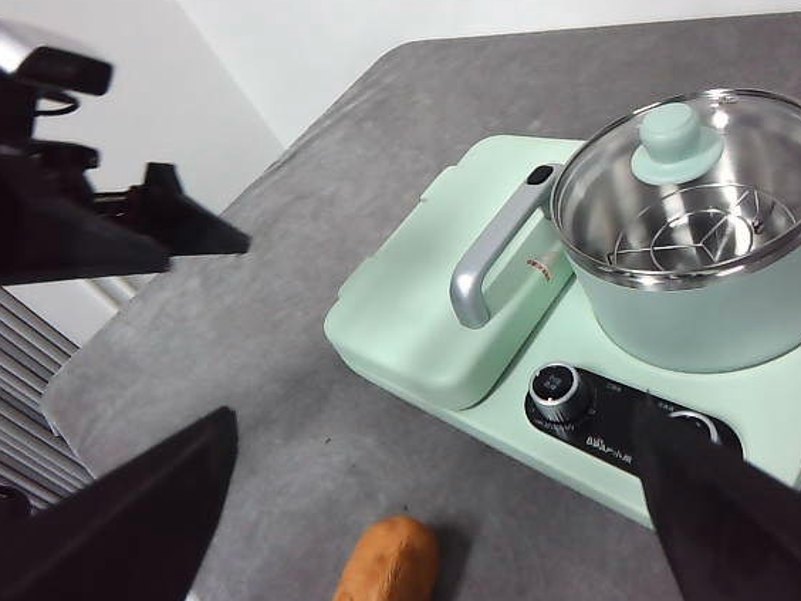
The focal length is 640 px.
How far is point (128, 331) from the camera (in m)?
0.837
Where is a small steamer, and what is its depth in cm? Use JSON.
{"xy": [715, 296], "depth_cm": 33.1}
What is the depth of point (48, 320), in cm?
142.5
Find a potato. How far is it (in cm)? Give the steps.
Position in the image: (384, 567)
Opposite edges: (345, 565), (439, 565)
Apparent size = 439 - 345 = 94 px
Real size ≈ 6.1 cm
Distance from the camera = focal length * real size / apparent size = 640 * 6.1 / 94 = 41.5 cm
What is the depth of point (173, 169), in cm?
36.6
